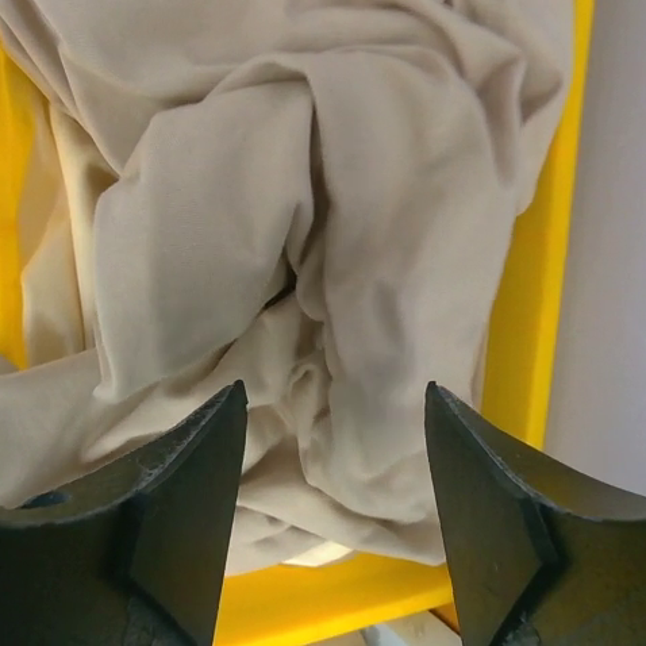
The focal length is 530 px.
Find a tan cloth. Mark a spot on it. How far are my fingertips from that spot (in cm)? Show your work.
Where the fingertips would meet: pixel (334, 397), depth ≈ 14.9 cm
Tan cloth: pixel (350, 145), depth ≈ 14.4 cm
Forward = object depth - fingertip depth = 14.4 - 14.9 = -0.5 cm
Right of the fingertips ≈ 0.5 cm
Down from the fingertips ≈ -6.9 cm
Distance = √(forward² + right² + down²) = √((-0.5)² + 0.5² + (-6.9)²) = 6.9 cm
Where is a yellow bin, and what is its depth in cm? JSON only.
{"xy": [279, 606], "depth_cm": 24.5}
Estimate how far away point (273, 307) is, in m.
0.176
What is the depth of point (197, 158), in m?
0.133
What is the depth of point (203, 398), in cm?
16.9
